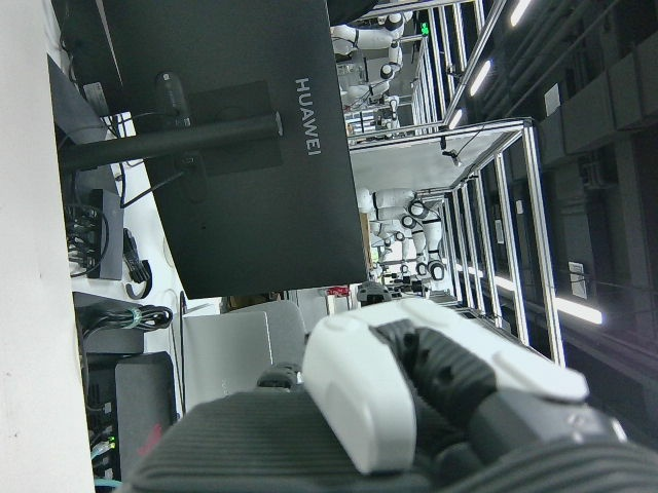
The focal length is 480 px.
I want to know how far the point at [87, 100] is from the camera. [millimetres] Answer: 803 mm
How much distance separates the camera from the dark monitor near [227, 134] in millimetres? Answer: 650 mm
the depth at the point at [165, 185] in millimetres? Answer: 753 mm
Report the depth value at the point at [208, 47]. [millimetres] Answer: 663 mm
